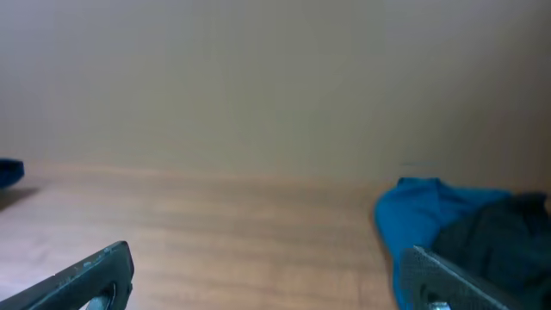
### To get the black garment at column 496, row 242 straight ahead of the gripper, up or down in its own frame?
down

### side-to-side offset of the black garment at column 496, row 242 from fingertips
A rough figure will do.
right: 26 cm

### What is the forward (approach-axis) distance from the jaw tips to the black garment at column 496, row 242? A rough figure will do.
18 cm

